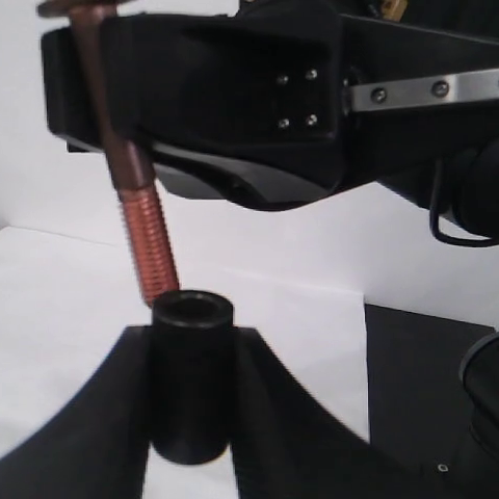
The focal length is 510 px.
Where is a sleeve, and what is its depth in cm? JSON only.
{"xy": [191, 379], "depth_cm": 10.1}
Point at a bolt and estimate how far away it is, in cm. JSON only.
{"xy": [135, 203], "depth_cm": 11.8}
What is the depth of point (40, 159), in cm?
74.1
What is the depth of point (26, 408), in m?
0.499
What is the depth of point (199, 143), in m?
0.128
